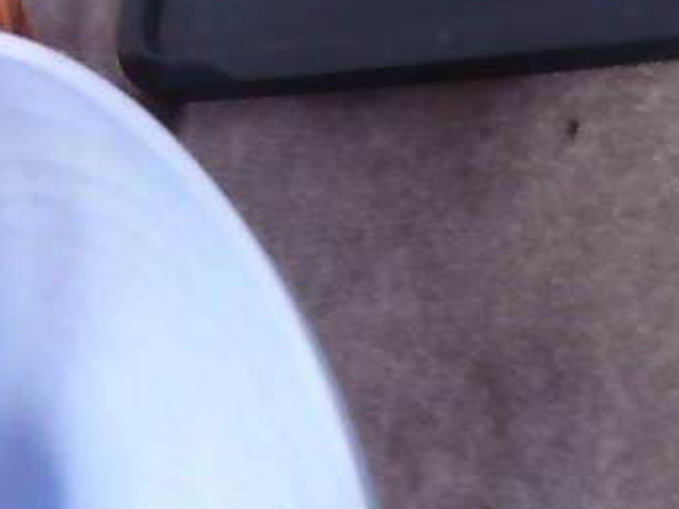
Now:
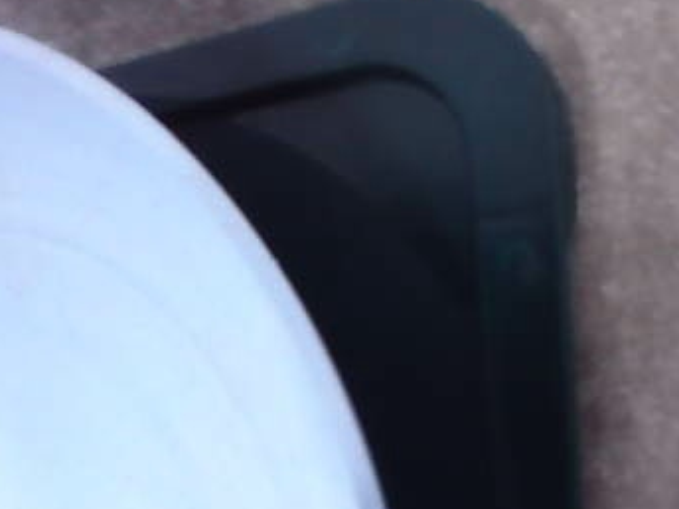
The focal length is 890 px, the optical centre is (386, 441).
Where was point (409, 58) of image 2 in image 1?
out of view
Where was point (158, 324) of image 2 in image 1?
out of view
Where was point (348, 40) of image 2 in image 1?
out of view
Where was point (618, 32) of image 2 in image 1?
out of view
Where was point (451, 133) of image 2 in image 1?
out of view
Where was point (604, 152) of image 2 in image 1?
out of view
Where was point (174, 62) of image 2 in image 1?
out of view
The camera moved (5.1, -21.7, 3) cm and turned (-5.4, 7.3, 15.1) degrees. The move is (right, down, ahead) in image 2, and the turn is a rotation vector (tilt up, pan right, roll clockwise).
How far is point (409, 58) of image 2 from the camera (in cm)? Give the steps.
Same point in image 1: out of view, so can't triangulate
Estimated depth ≈ 12.4 cm
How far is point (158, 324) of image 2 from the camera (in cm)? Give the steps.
Same point in image 1: out of view, so can't triangulate
Estimated depth ≈ 13.4 cm
